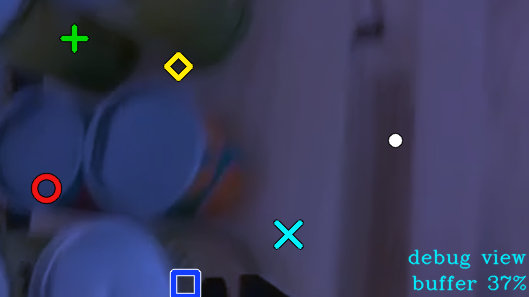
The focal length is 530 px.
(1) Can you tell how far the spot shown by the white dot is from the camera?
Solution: ~41.3 centimeters
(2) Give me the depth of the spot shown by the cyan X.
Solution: ~27.1 centimeters
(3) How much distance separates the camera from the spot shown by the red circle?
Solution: ~25.7 centimeters
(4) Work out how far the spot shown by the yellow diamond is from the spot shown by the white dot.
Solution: ~19.0 centimeters
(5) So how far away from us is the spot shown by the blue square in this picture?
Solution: ~19.1 centimeters
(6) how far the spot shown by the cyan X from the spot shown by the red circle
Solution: ~12.6 centimeters
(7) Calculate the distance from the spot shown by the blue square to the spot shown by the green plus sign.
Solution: ~14.5 centimeters
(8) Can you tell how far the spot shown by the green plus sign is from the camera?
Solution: ~26.3 centimeters
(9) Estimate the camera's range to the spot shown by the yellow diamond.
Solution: ~29.5 centimeters
